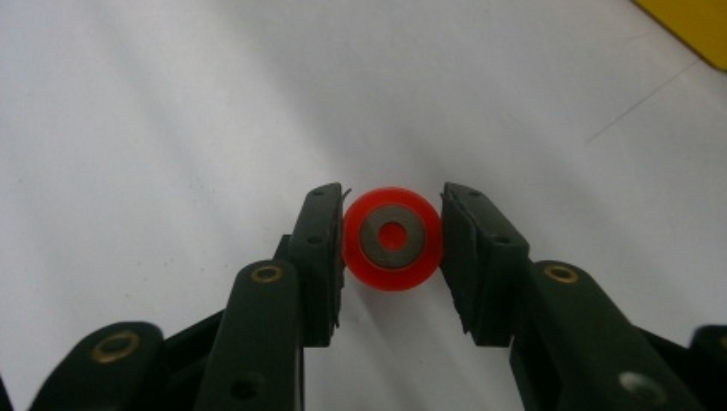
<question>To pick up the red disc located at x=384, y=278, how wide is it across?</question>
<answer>2.3 centimeters</answer>
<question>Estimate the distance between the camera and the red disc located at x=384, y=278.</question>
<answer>8.6 centimeters</answer>
